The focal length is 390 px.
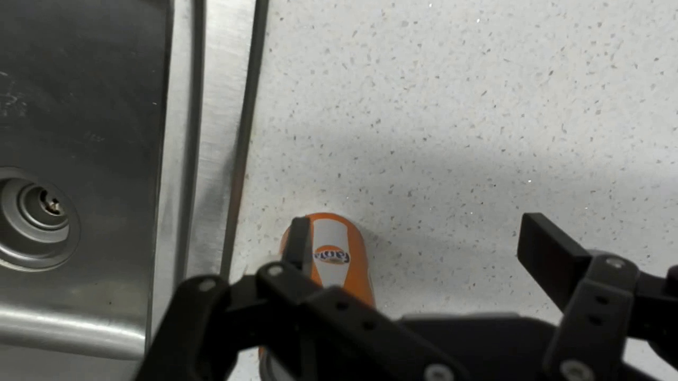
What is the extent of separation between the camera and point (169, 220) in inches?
9.52

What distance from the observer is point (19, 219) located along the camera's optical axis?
375mm

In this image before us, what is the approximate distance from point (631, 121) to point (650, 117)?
0.45 inches

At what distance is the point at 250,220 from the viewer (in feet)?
0.829

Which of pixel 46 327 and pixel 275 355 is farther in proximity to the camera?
pixel 46 327

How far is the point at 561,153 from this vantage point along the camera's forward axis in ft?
0.815

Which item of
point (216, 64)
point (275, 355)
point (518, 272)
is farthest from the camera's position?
point (518, 272)

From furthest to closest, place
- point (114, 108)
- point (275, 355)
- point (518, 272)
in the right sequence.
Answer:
point (114, 108)
point (518, 272)
point (275, 355)

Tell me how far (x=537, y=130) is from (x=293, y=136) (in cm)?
15.2

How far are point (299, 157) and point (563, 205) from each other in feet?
0.586

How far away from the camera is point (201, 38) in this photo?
21.0 centimetres

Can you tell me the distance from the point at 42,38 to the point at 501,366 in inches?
15.74

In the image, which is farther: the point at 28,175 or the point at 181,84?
the point at 28,175

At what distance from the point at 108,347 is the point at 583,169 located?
43.3 cm

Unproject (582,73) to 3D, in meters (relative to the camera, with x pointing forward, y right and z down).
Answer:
(0.233, 0.145, -0.071)

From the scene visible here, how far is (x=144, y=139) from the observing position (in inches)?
13.88

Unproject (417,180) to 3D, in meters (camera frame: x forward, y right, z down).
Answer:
(0.250, 0.049, -0.007)

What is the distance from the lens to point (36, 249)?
376 mm

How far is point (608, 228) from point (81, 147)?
43.2 cm

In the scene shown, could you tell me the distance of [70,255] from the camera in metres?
0.376

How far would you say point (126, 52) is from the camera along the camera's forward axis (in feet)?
1.069

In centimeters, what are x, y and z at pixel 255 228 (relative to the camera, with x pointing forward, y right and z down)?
(25.4, -5.7, 2.5)
